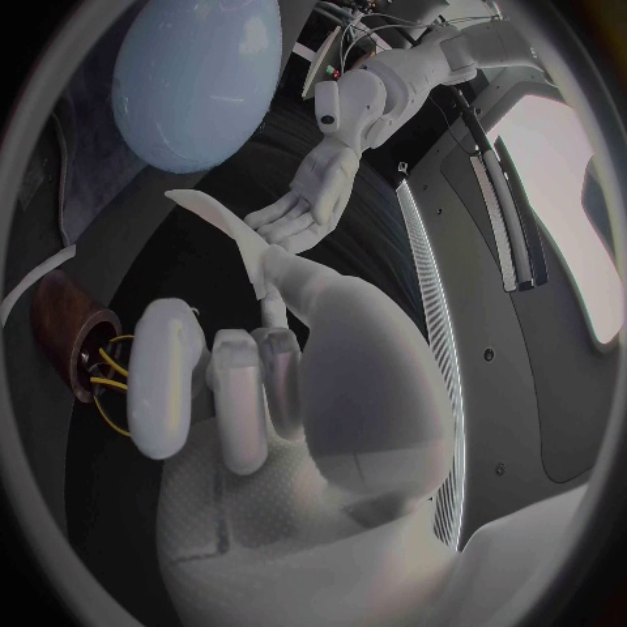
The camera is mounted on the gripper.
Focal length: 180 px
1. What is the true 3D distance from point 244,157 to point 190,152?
Estimated: 1150 millimetres.
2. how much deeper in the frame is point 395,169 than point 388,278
Something like 1153 millimetres.
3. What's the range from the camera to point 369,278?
It's 1154 millimetres away.
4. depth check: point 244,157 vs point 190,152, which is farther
Point 244,157, I'd say.
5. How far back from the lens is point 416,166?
Point 416,166 sits about 2330 millimetres away.
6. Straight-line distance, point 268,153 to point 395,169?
My estimate is 2496 millimetres.
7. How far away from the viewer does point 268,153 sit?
Approximately 1092 millimetres.
